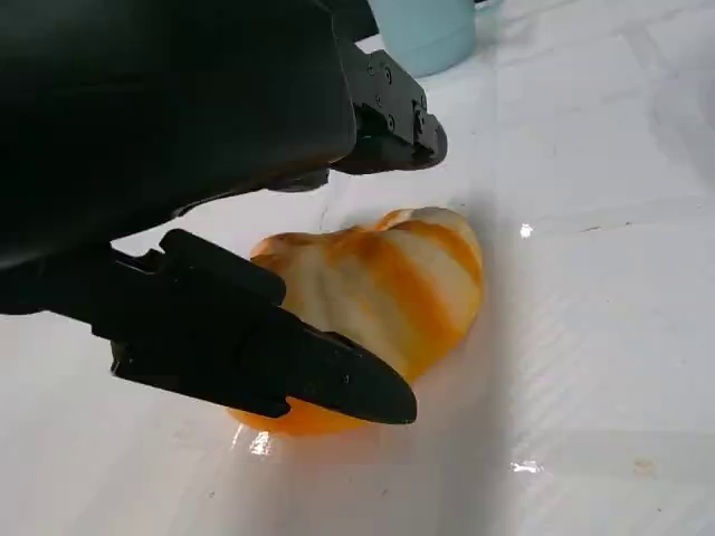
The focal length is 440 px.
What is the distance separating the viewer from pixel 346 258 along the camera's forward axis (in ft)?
0.475

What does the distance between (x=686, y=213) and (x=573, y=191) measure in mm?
43

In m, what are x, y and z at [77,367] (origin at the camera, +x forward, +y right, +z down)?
(0.250, -0.164, 0.057)

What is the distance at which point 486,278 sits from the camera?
0.568 ft

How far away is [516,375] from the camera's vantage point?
0.444 ft

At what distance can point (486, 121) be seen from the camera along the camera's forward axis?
0.263 m

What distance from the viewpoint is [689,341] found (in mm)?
122

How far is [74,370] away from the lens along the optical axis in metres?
0.251

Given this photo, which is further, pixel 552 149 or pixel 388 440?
pixel 552 149

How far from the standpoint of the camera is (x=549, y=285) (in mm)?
156

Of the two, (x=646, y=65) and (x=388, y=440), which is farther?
(x=646, y=65)

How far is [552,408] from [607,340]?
2.8cm

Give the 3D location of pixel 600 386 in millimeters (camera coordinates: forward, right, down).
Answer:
(122, 66, 33)

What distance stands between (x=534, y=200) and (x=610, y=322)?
0.074m

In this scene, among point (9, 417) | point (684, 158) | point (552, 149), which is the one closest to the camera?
point (684, 158)

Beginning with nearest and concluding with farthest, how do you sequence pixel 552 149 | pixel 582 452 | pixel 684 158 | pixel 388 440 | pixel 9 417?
1. pixel 582 452
2. pixel 388 440
3. pixel 684 158
4. pixel 552 149
5. pixel 9 417

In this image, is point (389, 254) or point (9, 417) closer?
point (389, 254)

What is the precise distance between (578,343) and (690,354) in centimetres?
2.8

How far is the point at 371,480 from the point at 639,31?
0.974 ft

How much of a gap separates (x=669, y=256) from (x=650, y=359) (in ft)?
0.137

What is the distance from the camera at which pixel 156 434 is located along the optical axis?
0.185m

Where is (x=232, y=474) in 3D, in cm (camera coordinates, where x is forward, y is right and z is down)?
(15.5, -4.6, 7.3)

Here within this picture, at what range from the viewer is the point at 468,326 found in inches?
6.11
